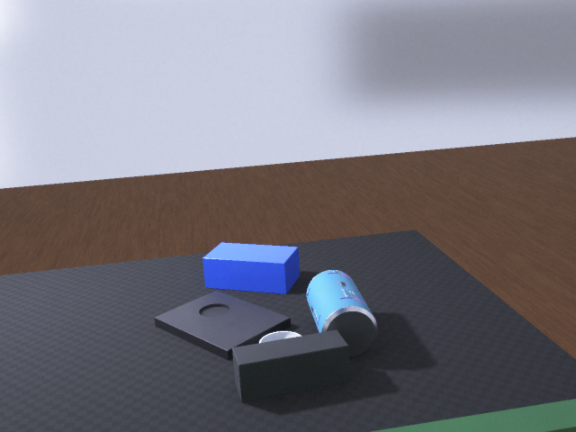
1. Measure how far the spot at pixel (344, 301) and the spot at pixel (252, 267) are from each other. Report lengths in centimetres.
23
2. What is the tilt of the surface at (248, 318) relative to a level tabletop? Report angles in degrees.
0
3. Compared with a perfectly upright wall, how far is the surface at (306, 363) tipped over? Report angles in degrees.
0
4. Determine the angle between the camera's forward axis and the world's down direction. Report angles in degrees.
73
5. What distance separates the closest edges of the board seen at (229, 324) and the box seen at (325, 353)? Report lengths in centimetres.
5
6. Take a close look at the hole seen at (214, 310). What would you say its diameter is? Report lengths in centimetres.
4
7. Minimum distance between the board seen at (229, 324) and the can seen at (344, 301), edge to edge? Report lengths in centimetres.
3
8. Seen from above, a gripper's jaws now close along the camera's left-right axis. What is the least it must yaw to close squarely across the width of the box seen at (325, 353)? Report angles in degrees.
76
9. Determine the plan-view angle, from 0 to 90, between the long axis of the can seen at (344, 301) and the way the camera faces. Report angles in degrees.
6
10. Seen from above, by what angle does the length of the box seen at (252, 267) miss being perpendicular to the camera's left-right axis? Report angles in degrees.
72
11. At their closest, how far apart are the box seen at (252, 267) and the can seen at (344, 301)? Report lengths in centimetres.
8
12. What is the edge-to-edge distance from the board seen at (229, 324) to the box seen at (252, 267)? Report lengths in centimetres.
3
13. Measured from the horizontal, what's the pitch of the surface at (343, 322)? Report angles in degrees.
90
